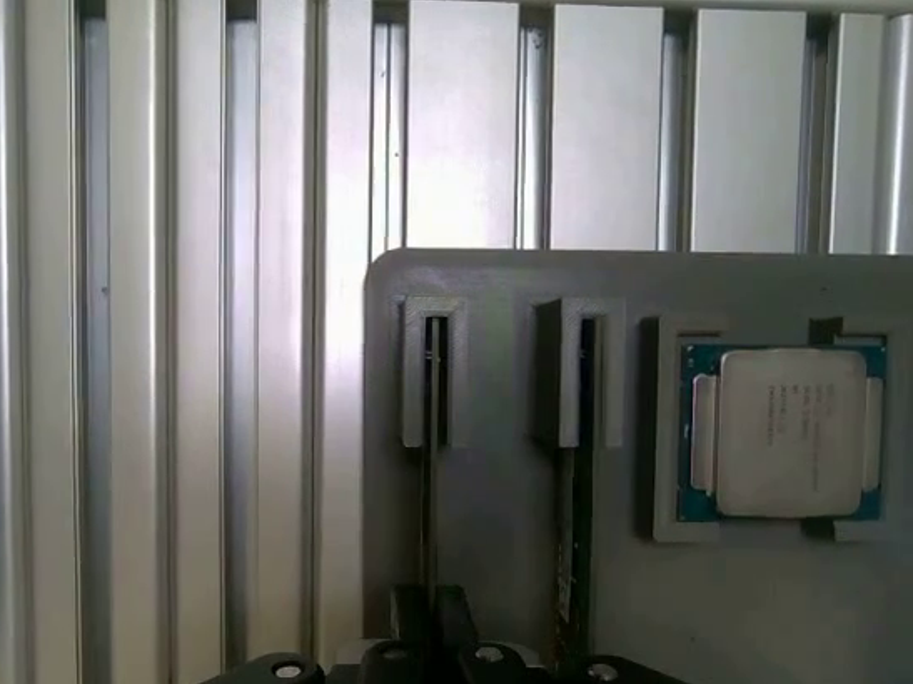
> What's the square silver processor located at (x=791, y=422)'s width?
Approximately 38 millimetres
